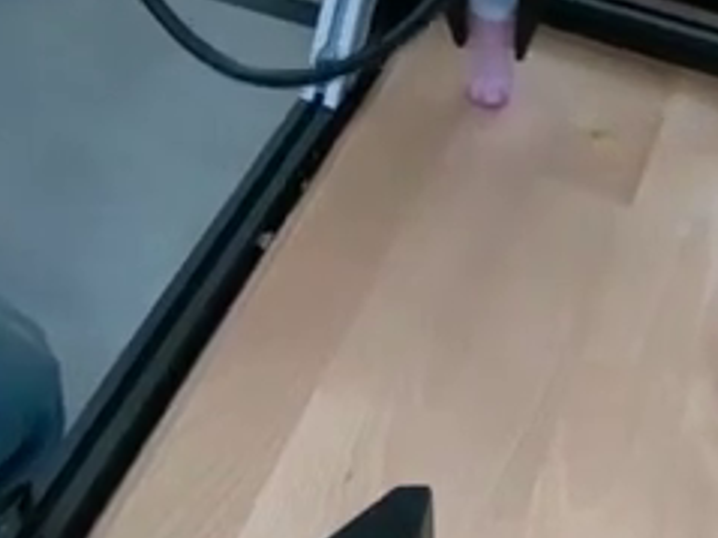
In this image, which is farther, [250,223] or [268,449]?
[250,223]

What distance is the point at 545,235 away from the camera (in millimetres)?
449

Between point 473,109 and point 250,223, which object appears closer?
point 250,223

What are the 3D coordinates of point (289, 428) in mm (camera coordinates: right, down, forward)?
(-26, 63, 389)

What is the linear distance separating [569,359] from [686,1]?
0.254 metres

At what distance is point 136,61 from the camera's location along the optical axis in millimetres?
1476

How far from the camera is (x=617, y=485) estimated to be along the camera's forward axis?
36.5 centimetres

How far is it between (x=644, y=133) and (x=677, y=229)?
0.065 m

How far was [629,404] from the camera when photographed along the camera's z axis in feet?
1.272

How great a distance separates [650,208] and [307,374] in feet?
0.596

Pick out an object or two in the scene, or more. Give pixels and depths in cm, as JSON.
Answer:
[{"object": "bottle", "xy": [488, 61], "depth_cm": 48.1}]

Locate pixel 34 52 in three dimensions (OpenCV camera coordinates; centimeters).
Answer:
(-43.9, -29.4, 148.2)

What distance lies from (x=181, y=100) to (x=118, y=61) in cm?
11.8

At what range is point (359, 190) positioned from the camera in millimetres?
471

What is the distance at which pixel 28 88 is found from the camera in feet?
4.717

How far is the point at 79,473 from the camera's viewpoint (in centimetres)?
38.0

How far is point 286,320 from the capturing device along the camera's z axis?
42.3cm

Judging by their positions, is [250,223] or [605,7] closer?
[250,223]
